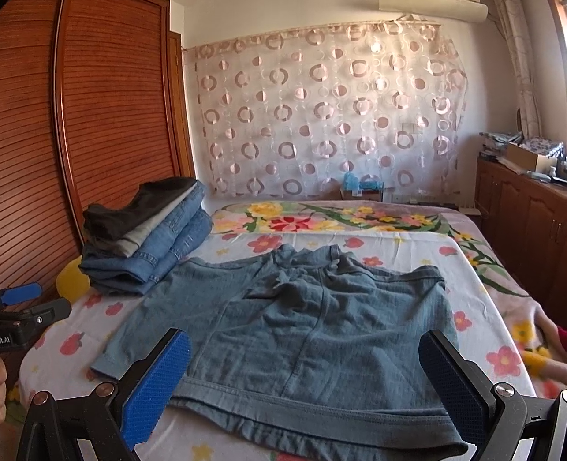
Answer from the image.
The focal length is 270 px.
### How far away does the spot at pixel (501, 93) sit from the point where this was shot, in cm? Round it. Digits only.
191

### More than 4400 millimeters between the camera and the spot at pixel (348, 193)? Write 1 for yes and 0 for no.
0

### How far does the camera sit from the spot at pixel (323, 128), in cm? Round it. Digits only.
249

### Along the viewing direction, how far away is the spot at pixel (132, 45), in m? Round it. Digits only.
1.09

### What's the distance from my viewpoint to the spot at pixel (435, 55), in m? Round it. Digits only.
1.98

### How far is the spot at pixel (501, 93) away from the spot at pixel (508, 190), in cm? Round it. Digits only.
110

